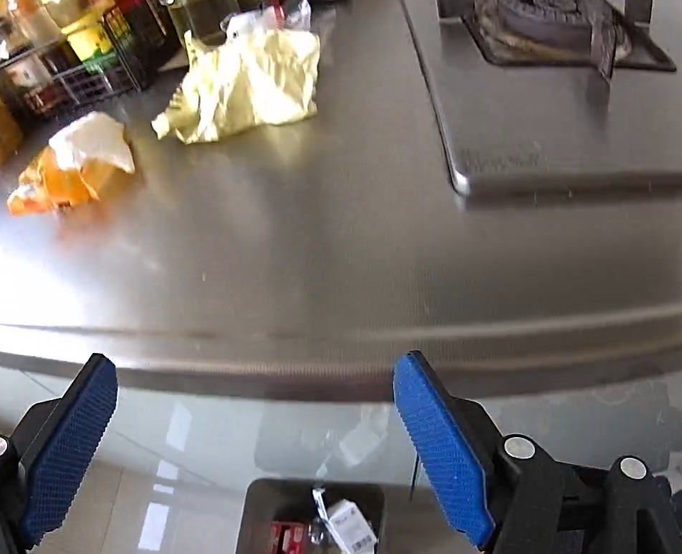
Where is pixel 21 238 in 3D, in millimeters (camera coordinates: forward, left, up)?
(289, 259, 29)

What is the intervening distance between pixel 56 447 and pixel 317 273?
0.165 metres

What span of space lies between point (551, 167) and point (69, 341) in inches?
11.68

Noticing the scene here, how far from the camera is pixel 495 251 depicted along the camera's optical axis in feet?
0.702

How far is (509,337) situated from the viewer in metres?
0.186

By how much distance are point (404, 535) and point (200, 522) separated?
0.454m

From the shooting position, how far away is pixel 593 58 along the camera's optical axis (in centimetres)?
28.0

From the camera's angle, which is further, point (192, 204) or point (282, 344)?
point (192, 204)

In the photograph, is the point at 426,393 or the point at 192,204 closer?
the point at 426,393

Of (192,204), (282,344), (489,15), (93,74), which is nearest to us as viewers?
(282,344)

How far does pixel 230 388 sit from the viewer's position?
0.209 m

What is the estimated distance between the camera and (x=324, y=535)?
1.855 ft

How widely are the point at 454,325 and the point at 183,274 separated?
148mm

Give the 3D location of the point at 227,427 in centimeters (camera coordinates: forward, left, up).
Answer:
(37.8, 9.9, -14.0)

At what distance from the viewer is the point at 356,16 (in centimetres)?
41.7

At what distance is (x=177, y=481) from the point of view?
0.925 meters

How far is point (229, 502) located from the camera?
0.886 meters

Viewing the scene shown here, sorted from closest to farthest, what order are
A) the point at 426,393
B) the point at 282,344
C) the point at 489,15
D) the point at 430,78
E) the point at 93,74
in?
1. the point at 426,393
2. the point at 282,344
3. the point at 430,78
4. the point at 489,15
5. the point at 93,74

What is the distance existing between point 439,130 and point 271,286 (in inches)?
6.05

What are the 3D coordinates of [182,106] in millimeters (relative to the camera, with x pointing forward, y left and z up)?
(323, 126, 140)

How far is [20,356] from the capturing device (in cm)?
22.2

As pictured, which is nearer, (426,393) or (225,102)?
(426,393)

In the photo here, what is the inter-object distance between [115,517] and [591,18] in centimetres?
125.6
